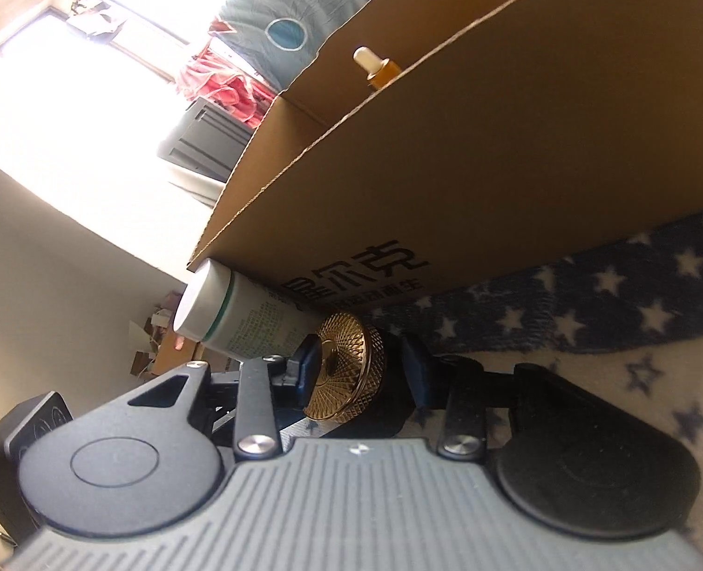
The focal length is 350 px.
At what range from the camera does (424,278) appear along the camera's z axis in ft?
0.601

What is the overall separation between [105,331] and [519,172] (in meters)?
1.674

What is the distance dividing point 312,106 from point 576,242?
30.7 cm

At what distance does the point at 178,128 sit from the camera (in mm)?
1226

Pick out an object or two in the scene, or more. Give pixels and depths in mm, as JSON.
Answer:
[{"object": "box", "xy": [471, 177], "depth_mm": 108}, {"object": "jar", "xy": [343, 372], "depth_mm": 134}]

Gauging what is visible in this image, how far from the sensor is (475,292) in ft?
0.576

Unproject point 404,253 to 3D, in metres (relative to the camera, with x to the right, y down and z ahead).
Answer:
(0.025, -0.015, 0.163)

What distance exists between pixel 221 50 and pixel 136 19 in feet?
2.715

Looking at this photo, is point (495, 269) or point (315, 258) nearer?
point (495, 269)

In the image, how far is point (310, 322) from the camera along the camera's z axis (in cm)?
23.4

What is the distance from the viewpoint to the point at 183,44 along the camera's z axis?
5.957ft

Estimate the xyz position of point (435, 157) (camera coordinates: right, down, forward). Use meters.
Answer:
(0.027, -0.041, 0.104)

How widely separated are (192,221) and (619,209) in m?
1.243

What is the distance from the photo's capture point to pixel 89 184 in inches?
34.49

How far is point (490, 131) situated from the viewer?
0.291 feet

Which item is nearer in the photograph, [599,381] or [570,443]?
[570,443]

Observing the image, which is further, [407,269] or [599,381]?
[407,269]

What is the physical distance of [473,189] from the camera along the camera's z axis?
114mm
